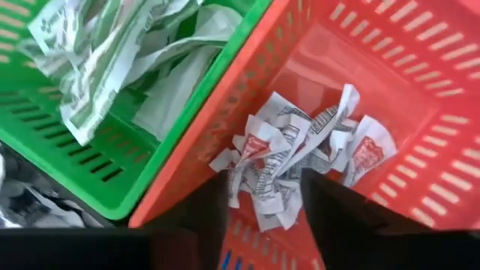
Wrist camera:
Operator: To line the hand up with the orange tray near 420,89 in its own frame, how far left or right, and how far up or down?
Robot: Go 9 cm to the right and 3 cm up.
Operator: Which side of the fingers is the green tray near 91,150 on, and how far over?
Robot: About 9 cm to the left.
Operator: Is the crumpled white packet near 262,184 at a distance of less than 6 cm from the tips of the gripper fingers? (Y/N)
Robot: Y.
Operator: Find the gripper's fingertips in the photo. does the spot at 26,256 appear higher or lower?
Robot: The spot at 26,256 is lower in the photo.
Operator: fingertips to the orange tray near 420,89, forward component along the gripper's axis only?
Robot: 4 cm.
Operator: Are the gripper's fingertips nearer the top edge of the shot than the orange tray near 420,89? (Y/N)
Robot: N.
